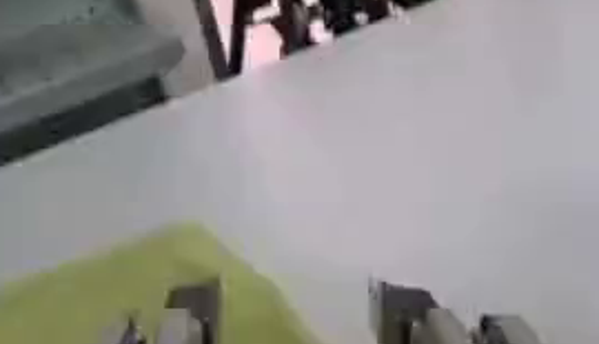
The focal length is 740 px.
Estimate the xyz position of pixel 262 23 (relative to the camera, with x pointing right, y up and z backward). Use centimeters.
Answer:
(-7.0, 28.0, -136.1)

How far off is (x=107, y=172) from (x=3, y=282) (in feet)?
0.39

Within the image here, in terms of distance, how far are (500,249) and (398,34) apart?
0.32 metres

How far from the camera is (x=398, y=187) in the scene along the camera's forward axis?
14.33 inches

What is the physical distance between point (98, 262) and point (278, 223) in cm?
9.2

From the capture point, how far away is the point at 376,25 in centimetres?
62.2

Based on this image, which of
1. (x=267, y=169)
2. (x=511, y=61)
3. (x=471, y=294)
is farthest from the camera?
(x=511, y=61)

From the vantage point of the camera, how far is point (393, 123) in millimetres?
432

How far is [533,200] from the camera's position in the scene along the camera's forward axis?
32.6cm

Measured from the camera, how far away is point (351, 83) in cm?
51.2

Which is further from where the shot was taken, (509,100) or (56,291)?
(509,100)

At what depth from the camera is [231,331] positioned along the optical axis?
0.958ft

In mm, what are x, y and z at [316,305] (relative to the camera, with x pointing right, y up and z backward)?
(6, -52, -295)

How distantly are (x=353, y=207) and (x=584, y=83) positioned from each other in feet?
0.54

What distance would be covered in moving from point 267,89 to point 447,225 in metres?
0.25

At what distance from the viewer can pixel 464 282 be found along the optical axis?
0.940 ft

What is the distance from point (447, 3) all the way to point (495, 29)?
100 millimetres

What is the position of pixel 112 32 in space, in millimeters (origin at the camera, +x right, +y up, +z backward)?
(-300, 223, -1143)

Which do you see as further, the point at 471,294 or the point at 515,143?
the point at 515,143

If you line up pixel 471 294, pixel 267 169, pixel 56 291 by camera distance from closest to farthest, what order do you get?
1. pixel 471 294
2. pixel 56 291
3. pixel 267 169

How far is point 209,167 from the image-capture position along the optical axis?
43.9cm

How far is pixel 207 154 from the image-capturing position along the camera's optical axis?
45.8 centimetres
